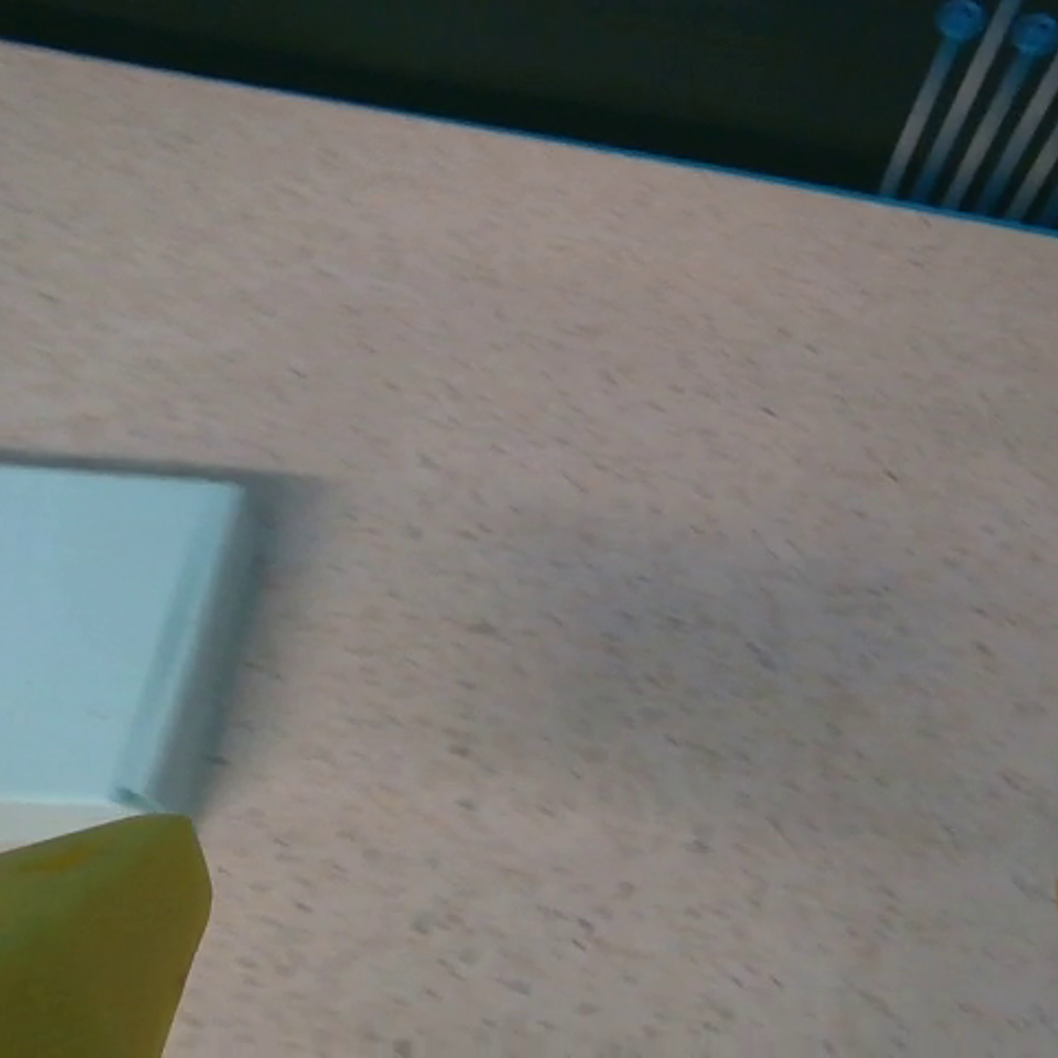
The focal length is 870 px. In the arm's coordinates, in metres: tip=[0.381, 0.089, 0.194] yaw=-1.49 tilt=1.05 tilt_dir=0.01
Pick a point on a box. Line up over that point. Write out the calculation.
Box: pixel (54, 653)
Spot straight below the gripper: (549, 1015)
Offset right in the image ≈ -0.145 m
Offset up in the image ≈ 0.084 m
Image right, in the arm's axes = (cos(yaw), sin(yaw)) = (cos(-1.49), sin(-1.49)) = (0.081, -0.997)
Image up, in the arm's axes = (-sin(yaw), cos(yaw)) = (0.997, 0.081)
Move = offset right × image right + offset up × image up = -0.145 × (0.081, -0.997) + 0.084 × (0.997, 0.081) = (0.072, 0.151) m
Goal = tip + move = (0.381, 0.089) + (0.072, 0.151) = (0.453, 0.240) m
Distance to move = √(0.072² + 0.151²) = 0.167 m
Already lined up (within 0.02 m)? 0.167 ≥ 0.02, so no
